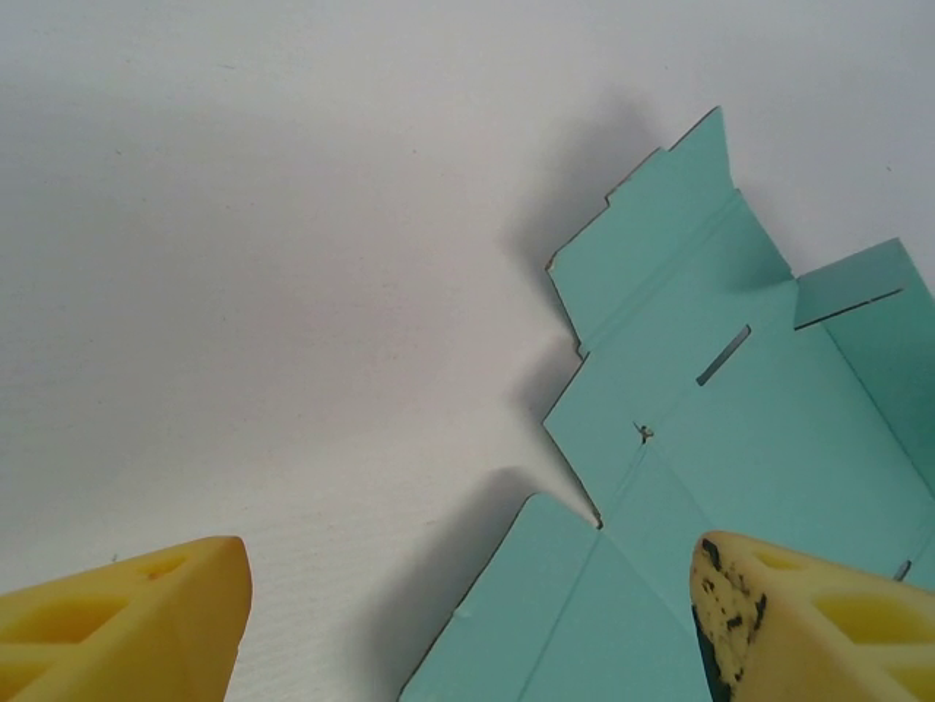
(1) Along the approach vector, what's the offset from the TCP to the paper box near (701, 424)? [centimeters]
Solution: 12.7
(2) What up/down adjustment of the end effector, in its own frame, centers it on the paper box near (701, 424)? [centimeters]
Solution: down: 5.7
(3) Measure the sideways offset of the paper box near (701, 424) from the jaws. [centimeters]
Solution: right: 9.3
